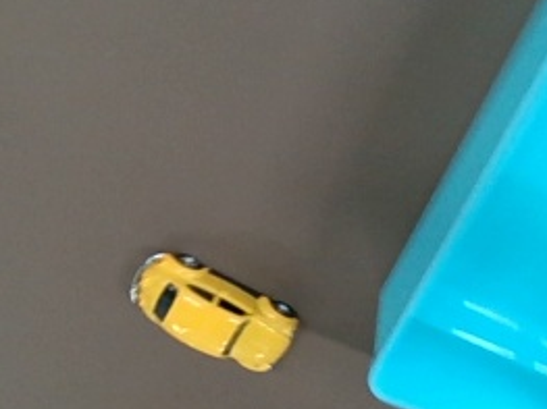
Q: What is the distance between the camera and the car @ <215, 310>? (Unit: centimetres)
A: About 50.2 centimeters
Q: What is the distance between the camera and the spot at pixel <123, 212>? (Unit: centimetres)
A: About 52.3 centimeters
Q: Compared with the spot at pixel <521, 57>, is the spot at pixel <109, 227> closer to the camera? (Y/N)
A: N
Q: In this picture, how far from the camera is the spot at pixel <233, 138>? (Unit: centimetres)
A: About 50.2 centimeters
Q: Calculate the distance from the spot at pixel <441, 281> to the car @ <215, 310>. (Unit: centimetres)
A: About 14.9 centimeters
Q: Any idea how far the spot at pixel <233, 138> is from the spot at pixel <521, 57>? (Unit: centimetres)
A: About 17.4 centimeters
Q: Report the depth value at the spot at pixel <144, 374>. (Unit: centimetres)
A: About 56.2 centimeters
